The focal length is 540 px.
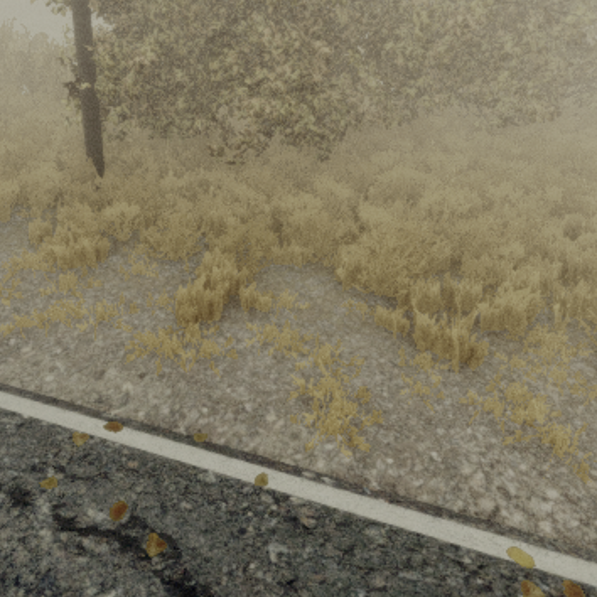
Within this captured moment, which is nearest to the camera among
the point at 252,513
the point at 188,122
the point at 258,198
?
the point at 252,513

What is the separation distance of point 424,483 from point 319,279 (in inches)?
112

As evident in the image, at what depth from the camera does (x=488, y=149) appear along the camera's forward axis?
10.8 meters

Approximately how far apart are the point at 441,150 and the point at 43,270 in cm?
787

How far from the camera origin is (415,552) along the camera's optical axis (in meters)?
3.67

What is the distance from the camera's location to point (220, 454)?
4.14 meters

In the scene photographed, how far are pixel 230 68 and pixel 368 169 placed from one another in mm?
2716

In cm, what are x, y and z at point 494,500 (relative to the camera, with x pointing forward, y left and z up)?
(422, -133, -137)

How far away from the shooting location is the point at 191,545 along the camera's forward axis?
349 cm

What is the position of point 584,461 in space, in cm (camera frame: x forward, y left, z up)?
(464, -211, -119)

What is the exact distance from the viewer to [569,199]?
9.17 m

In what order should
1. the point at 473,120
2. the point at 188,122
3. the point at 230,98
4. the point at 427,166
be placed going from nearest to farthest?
the point at 230,98, the point at 188,122, the point at 427,166, the point at 473,120

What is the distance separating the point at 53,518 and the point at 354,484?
6.82ft

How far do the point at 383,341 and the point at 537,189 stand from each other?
4.73 metres

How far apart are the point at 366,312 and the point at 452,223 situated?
8.89 feet

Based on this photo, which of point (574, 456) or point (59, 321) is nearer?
point (574, 456)

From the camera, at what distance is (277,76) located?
320 inches

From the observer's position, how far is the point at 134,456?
4016mm

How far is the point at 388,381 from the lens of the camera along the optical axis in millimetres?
5178

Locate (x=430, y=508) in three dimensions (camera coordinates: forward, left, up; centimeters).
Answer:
(403, -85, -139)

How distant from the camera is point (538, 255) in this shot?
7.05m

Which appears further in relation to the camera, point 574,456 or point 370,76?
point 370,76

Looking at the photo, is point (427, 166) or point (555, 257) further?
point (427, 166)
